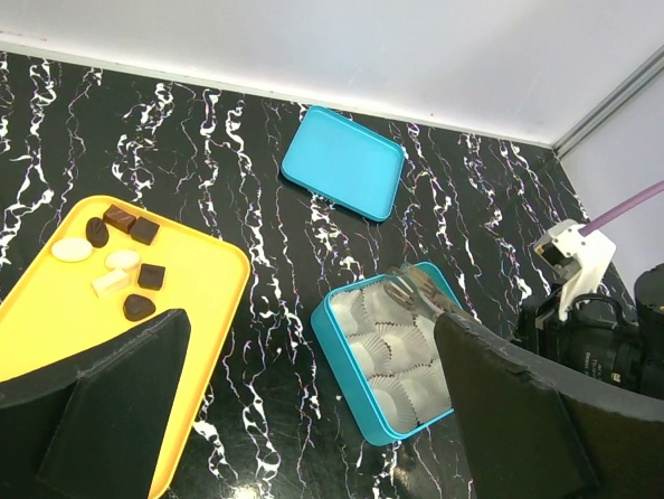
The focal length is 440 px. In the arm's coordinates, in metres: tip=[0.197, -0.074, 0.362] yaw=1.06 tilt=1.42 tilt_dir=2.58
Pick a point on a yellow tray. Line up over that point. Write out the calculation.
Yellow tray: pixel (51, 318)
Where the gripper would land: (198, 462)
Gap right in the picture: about -0.170 m
Gap up in the picture: about 0.127 m
Picture right, in the arm's axes = (cos(yaw), sin(yaw)) = (cos(1.06), sin(1.06)) = (0.489, 0.872)
Picture up, in the arm's axes = (-sin(yaw), cos(yaw)) = (-0.872, 0.489)
Move = gap right * picture right + gap up * picture up = -0.170 * (0.489, 0.872) + 0.127 * (-0.872, 0.489) = (-0.194, -0.086) m
Goal = tip + move = (0.197, -0.074) + (-0.194, -0.086) = (0.003, -0.160) m
Length of the move = sqrt((-0.194)^2 + (-0.086)^2) = 0.212 m
Already lined up (within 0.02 m)? 0.212 >= 0.02, so no
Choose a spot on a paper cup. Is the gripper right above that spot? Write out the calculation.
Paper cup: pixel (389, 394)
Where the gripper would land: (198, 462)
Gap right in the picture: about 0.209 m
Gap up in the picture: about 0.084 m
Picture right, in the arm's axes = (cos(yaw), sin(yaw)) = (cos(1.06), sin(1.06)) = (0.489, 0.872)
Picture up, in the arm's axes = (-sin(yaw), cos(yaw)) = (-0.872, 0.489)
Move = gap right * picture right + gap up * picture up = 0.209 * (0.489, 0.872) + 0.084 * (-0.872, 0.489) = (0.029, 0.223) m
Goal = tip + move = (0.197, -0.074) + (0.029, 0.223) = (0.226, 0.149) m
Length of the move = sqrt(0.029^2 + 0.223^2) = 0.225 m
Lined up (within 0.02 m)? 0.225 >= 0.02, so no
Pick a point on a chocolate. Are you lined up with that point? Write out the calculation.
Chocolate: pixel (116, 217)
Where the gripper would land: (198, 462)
Gap right in the picture: about -0.137 m
Gap up in the picture: about 0.258 m
Picture right, in the arm's axes = (cos(yaw), sin(yaw)) = (cos(1.06), sin(1.06)) = (0.489, 0.872)
Picture up, in the arm's axes = (-sin(yaw), cos(yaw)) = (-0.872, 0.489)
Move = gap right * picture right + gap up * picture up = -0.137 * (0.489, 0.872) + 0.258 * (-0.872, 0.489) = (-0.292, 0.007) m
Goal = tip + move = (0.197, -0.074) + (-0.292, 0.007) = (-0.095, -0.067) m
Length of the move = sqrt((-0.292)^2 + 0.007^2) = 0.292 m
Lined up (within 0.02 m)? 0.292 >= 0.02, so no
